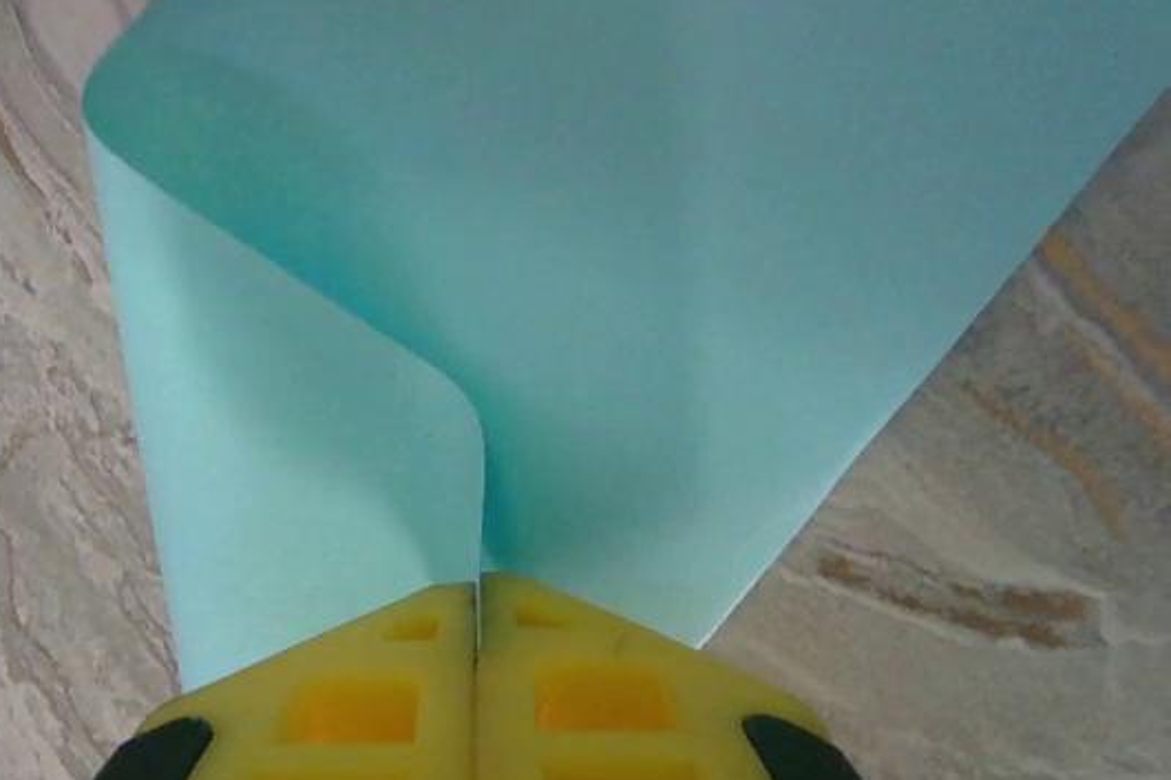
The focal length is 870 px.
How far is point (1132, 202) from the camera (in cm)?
7.6
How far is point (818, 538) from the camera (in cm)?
8.7
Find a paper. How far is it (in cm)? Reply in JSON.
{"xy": [608, 118], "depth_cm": 9.1}
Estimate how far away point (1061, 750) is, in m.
0.080
